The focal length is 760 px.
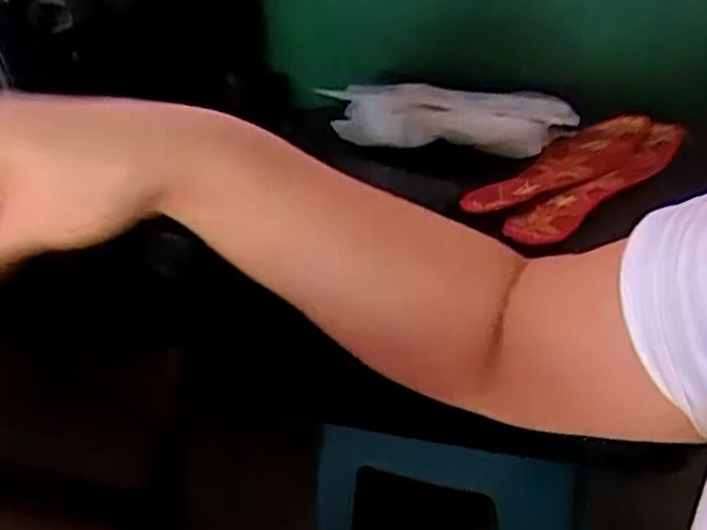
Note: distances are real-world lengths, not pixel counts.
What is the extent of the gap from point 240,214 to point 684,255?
18.9 cm

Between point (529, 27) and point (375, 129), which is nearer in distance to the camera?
point (375, 129)

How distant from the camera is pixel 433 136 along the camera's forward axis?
76.6 cm

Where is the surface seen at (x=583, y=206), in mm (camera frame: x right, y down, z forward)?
(204, -52, 672)

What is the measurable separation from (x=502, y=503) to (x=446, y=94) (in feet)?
1.449

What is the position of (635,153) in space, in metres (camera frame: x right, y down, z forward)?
(0.276, -0.110, 0.740)

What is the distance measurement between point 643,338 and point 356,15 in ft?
2.625

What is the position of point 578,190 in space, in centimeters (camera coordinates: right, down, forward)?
(20.5, -6.8, 68.9)

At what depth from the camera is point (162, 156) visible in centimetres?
31.8

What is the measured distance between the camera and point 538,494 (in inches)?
32.00

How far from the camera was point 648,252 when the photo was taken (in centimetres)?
32.3

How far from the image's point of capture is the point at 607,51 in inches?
43.90

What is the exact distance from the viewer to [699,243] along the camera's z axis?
30.5 centimetres

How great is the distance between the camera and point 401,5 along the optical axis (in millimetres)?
1029

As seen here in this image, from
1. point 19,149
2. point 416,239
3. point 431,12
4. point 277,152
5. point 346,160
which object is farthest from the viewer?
point 431,12

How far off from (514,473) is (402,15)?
62.6 cm

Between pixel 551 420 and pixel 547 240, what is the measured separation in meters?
0.269

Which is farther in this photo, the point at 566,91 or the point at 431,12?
the point at 566,91

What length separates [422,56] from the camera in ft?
3.681

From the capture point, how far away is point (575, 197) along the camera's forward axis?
2.231 ft

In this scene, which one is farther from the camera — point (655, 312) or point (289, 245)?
point (289, 245)

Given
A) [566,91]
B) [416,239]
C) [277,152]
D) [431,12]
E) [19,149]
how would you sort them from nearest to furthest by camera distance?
[19,149] < [277,152] < [416,239] < [431,12] < [566,91]

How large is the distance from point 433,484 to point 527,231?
0.328 meters
